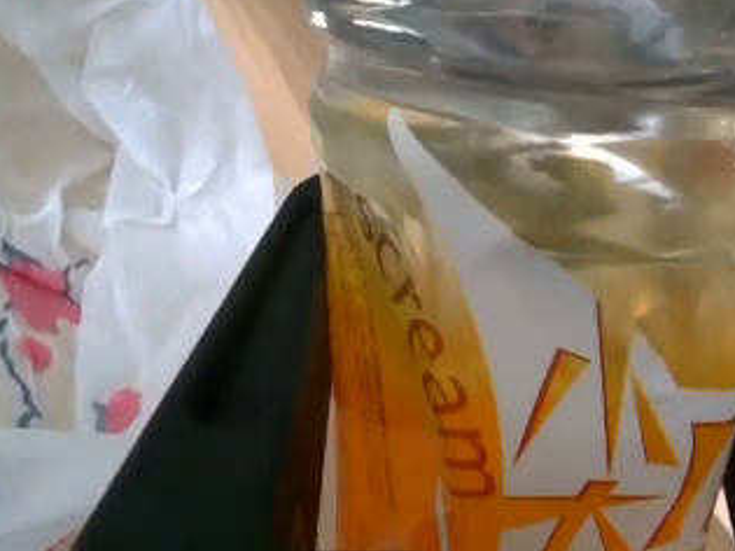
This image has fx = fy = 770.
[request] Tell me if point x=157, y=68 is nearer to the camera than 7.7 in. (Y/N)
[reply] N
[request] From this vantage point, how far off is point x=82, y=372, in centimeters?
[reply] 32.4
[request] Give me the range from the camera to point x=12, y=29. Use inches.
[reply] 14.7
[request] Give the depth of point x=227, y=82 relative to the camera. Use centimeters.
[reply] 37.9
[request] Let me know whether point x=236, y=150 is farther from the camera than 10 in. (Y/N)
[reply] Y
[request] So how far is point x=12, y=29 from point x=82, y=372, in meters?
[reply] 0.171
